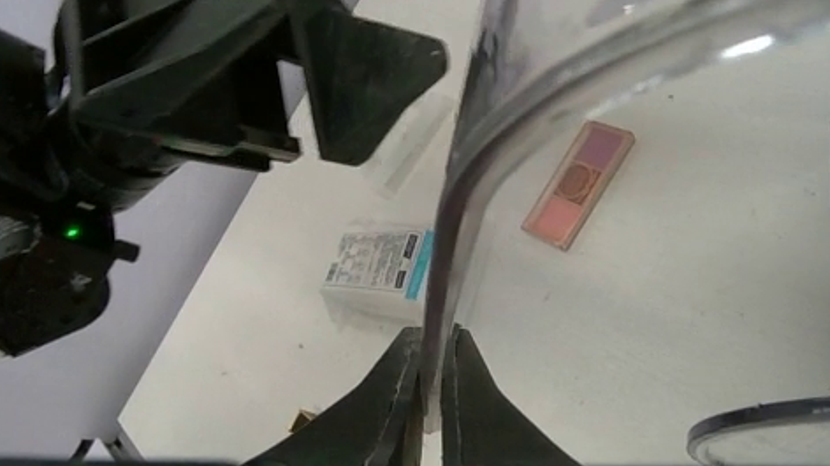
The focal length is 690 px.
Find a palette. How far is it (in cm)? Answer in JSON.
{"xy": [600, 146], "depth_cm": 54.1}
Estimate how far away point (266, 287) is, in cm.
75.4
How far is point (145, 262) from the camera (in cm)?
82.8
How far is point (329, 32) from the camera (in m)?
0.268
